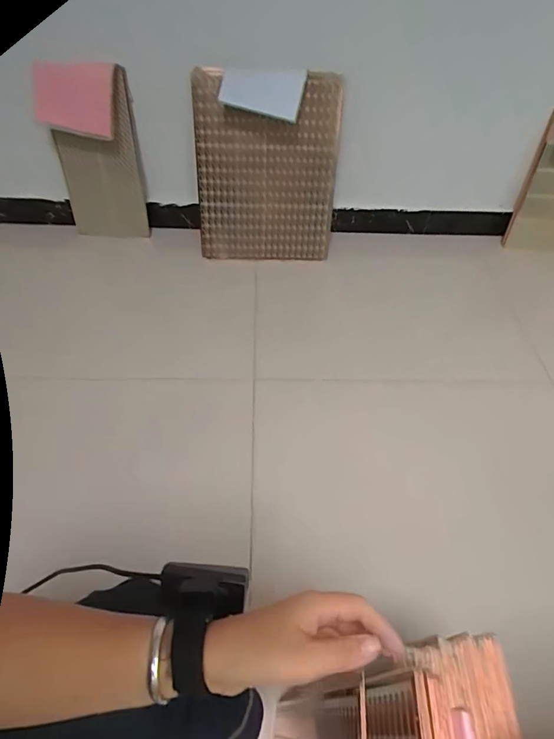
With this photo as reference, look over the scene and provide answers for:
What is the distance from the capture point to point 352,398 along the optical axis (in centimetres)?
113.0

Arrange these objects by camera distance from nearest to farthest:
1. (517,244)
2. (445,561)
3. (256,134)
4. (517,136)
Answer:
(445,561) < (256,134) < (517,136) < (517,244)

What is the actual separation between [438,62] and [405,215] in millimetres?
567

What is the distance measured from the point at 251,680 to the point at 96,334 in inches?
64.41

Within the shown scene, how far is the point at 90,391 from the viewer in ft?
3.627

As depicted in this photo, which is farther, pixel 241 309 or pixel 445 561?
pixel 241 309

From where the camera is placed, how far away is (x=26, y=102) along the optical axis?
1.136 metres

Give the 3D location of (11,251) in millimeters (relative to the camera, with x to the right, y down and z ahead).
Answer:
(-907, -402, 1497)

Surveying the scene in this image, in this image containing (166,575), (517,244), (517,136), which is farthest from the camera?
(517,244)

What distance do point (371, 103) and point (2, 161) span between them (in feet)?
3.404

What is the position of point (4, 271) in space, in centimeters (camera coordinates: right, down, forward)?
(-95.3, -34.1, 153.2)

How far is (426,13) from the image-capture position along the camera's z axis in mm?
769

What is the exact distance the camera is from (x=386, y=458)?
3.769 feet

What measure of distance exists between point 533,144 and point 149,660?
166.8cm

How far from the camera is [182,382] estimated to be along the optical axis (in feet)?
3.669

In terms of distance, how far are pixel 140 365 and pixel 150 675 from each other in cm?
158.7

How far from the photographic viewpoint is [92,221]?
56.96 inches

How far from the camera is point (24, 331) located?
5.439 ft

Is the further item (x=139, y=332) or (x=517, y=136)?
(x=139, y=332)

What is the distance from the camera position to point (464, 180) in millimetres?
1509

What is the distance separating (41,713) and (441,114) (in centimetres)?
145.5

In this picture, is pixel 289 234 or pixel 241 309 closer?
pixel 289 234

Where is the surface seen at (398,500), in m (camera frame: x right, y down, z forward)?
(0.312, 0.334, 1.123)
